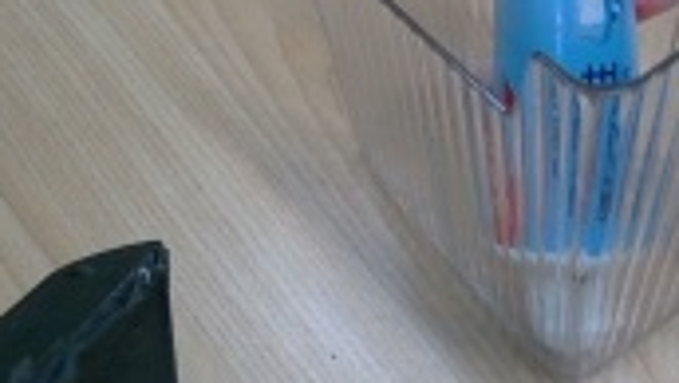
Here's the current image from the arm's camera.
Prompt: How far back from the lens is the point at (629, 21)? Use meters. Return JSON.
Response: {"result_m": 0.173}

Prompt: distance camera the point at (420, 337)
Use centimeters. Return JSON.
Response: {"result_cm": 21.9}

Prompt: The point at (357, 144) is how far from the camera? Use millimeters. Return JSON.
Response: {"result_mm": 253}

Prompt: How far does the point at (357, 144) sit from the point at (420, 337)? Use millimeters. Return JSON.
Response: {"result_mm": 63}

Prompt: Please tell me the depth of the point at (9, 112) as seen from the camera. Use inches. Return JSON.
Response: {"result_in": 11.8}

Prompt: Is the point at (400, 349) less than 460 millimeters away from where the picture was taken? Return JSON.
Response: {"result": true}

